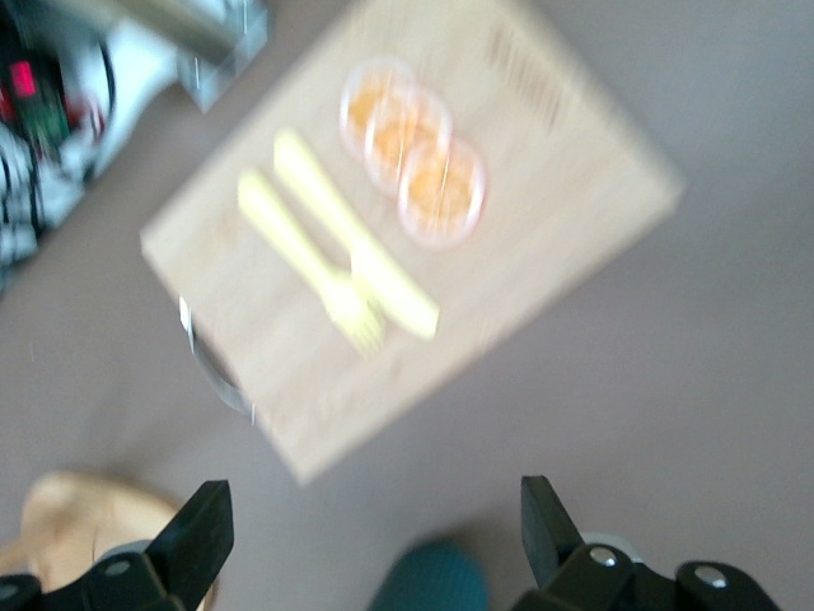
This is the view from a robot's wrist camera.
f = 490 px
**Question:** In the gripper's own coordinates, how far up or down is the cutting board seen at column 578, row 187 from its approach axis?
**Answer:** Move the gripper 11.7 cm up.

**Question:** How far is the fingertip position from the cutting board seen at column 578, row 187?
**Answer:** Something like 22.7 cm.

